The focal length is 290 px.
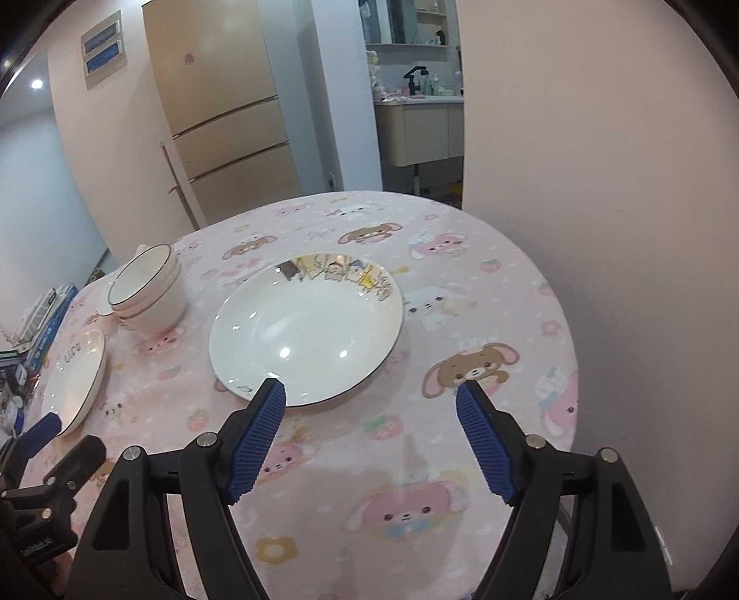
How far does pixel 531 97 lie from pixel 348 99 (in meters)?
1.171

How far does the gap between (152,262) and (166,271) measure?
0.076 m

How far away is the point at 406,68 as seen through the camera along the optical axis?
1.427 m

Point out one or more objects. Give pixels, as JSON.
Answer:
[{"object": "wall", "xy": [601, 185]}]

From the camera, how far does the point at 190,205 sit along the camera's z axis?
1.326 meters

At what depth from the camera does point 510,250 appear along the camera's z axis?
0.353 metres

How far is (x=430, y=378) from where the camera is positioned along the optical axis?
0.779 feet

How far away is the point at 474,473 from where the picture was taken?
174mm

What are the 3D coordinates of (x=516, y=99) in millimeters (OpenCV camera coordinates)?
(254, -356, 336)

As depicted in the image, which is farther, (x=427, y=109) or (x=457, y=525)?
(x=427, y=109)

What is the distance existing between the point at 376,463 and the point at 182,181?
1677 millimetres

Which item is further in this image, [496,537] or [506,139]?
[506,139]

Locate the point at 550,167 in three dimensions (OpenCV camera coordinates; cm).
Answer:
(30.0, -23.1, 35.3)

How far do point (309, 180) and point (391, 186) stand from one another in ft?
2.079

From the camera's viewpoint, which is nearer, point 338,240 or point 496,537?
point 496,537

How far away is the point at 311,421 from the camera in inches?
8.71

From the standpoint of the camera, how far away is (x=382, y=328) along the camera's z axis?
0.267m

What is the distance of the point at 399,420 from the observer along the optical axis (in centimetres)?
21.4
